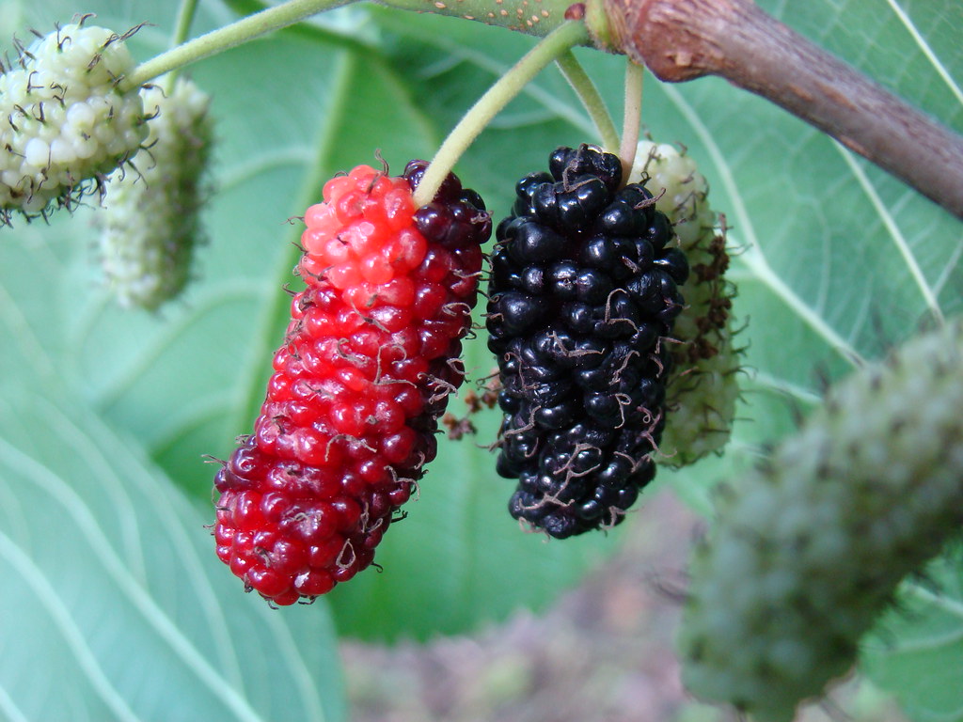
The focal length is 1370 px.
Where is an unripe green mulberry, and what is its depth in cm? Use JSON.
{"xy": [701, 311], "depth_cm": 9.6}
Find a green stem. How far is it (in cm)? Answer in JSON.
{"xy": [495, 104], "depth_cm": 8.6}
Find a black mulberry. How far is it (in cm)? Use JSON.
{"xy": [583, 342], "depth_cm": 8.7}
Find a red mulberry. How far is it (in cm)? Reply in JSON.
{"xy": [354, 384], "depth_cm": 8.6}
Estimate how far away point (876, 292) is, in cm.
11.5
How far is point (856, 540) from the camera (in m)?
0.07
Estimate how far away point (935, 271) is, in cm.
11.0
